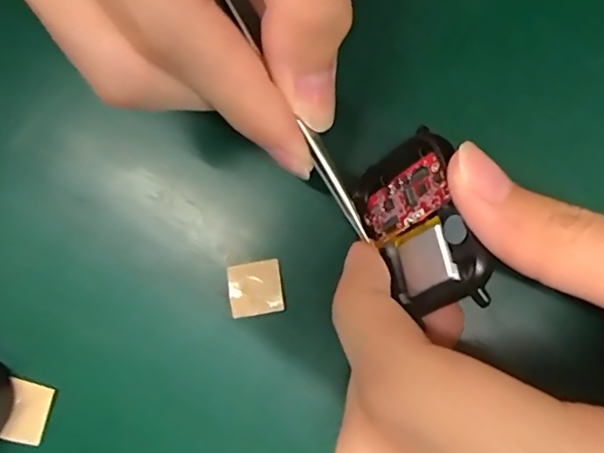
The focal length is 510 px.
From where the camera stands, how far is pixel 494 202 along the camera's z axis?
11.0 cm

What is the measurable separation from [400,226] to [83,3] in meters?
0.093

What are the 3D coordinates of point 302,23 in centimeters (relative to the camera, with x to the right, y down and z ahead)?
(0.0, -4.8, 11.7)

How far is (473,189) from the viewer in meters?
0.112

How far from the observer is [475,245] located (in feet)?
0.378

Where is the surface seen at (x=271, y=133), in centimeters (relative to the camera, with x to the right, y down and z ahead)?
(-0.7, -2.4, 13.0)

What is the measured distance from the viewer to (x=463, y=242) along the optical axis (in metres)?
0.118

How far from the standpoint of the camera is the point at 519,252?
0.348 feet

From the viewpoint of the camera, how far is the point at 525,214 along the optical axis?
0.107 meters

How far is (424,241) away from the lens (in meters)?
0.131

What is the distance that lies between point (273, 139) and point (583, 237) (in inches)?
3.07

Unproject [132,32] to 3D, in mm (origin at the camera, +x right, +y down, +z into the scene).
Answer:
(-36, -42, 113)

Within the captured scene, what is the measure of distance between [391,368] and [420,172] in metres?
0.058

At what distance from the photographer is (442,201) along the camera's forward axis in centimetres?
12.6

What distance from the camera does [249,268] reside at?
154 mm
